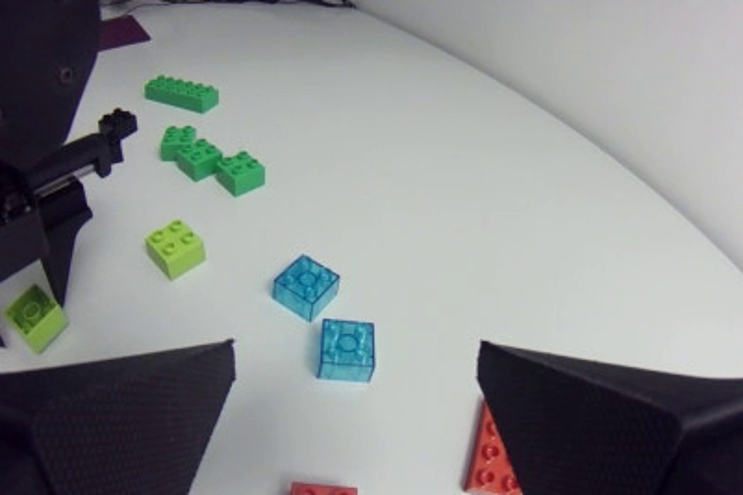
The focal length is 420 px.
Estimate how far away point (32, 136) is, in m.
0.09
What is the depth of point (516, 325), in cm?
29.2
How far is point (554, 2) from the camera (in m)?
0.56
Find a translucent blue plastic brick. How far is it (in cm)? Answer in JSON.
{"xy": [301, 291], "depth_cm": 26.1}
